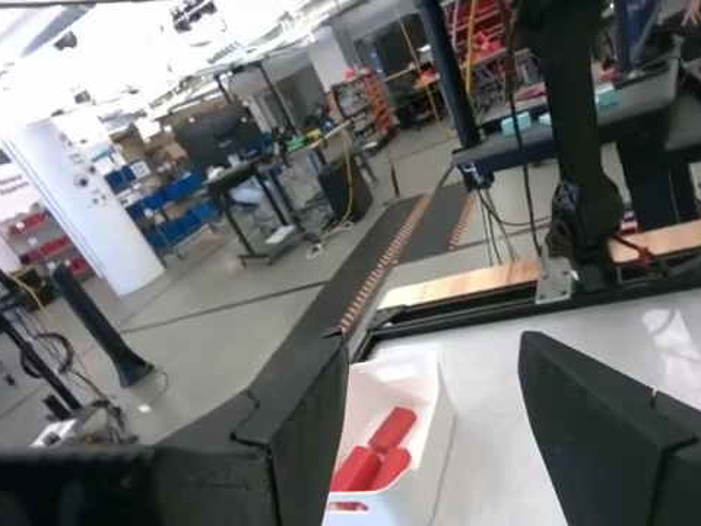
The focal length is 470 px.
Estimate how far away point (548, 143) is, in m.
0.978
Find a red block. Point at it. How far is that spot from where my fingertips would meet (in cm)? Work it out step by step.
Where the fingertips would meet: at (436, 350), depth ≈ 11.0 cm
Red block: at (386, 439), depth ≈ 56.2 cm
Ahead = object depth - fingertip depth = 56.2 - 11.0 = 45.2 cm
Right of the fingertips ≈ -1.8 cm
Down from the fingertips ≈ 18.5 cm
Distance = √(ahead² + right² + down²) = √(45.2² + (-1.8)² + 18.5²) = 48.9 cm
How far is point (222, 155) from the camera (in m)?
4.370
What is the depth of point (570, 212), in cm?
60.8
